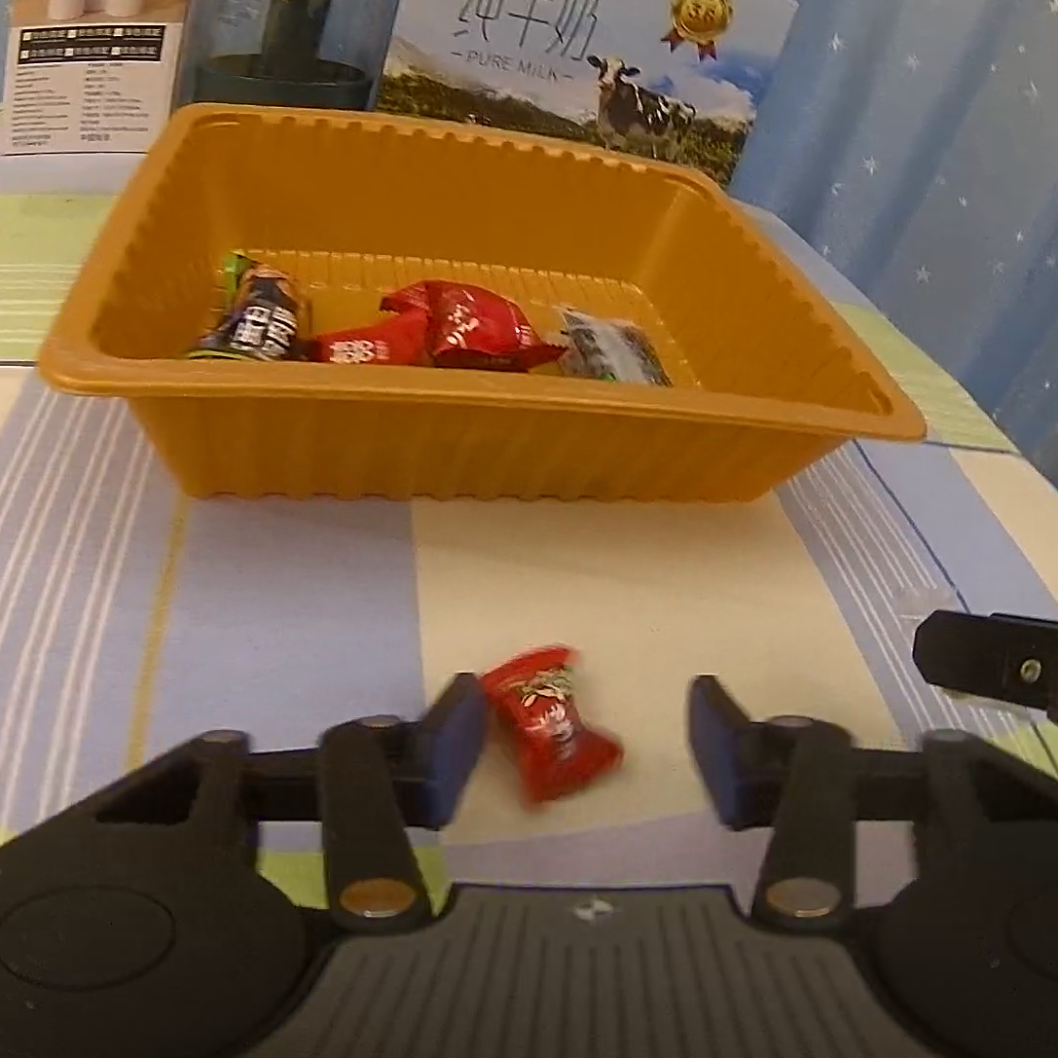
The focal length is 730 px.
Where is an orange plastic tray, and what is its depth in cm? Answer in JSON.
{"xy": [455, 452], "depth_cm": 20.2}
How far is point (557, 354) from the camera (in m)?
0.27
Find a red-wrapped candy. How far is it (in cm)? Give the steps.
Pixel: (549, 723)
Opposite edges: (516, 654), (582, 788)
Size in the image = sqrt((582 - 516)**2 + (788 - 654)**2) = 149 px
Real size ~ 3.7 cm
Depth = focal length * real size / size in the image = 730 * 3.7 / 149 = 18.1 cm
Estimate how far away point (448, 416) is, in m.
0.18
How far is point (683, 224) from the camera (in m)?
0.36
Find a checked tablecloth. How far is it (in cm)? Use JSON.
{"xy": [27, 599], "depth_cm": 15.0}
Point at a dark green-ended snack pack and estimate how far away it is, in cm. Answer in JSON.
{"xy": [254, 319], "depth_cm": 21.2}
